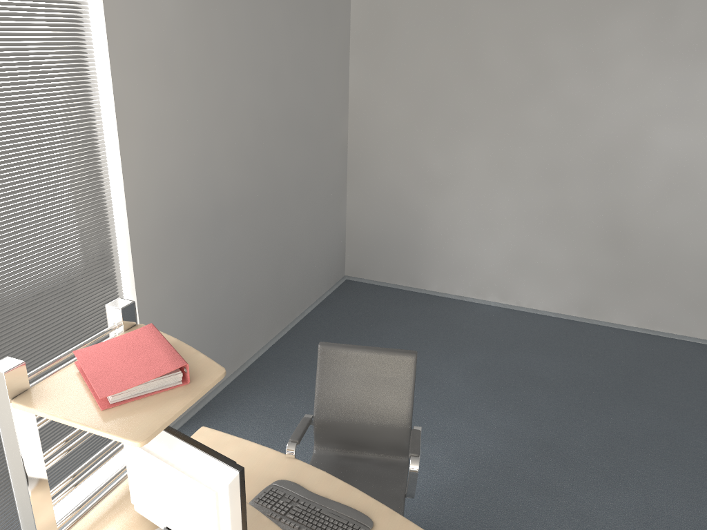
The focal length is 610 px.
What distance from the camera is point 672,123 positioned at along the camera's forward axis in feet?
16.1

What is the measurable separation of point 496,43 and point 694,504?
148 inches

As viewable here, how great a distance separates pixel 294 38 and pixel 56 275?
266 centimetres

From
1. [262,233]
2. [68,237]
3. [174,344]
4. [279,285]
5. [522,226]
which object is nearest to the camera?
[174,344]

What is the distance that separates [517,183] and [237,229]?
2.62m

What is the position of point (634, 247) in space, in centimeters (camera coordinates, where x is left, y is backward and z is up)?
(-245, -534, 15)

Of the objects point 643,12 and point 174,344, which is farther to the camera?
point 643,12

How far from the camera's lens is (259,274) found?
4.80m

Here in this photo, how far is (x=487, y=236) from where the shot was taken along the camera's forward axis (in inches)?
228

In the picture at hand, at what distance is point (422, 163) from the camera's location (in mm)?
5810

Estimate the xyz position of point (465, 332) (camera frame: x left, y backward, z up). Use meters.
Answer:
(-0.99, -5.44, -0.60)

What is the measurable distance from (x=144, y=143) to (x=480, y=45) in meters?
3.19

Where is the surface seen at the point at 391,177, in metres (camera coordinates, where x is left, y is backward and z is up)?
(-0.37, -5.97, 0.85)

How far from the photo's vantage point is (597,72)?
5.00 metres

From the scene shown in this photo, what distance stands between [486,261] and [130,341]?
4396 mm

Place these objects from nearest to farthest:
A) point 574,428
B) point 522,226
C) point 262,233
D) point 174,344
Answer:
point 174,344 < point 574,428 < point 262,233 < point 522,226

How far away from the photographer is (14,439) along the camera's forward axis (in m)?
1.82

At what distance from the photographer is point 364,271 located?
644cm

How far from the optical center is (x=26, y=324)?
9.52 feet

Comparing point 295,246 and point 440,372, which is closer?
point 440,372

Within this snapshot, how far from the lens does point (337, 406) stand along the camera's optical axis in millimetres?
2989

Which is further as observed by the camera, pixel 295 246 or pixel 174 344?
pixel 295 246

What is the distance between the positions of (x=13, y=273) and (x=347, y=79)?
3.79m
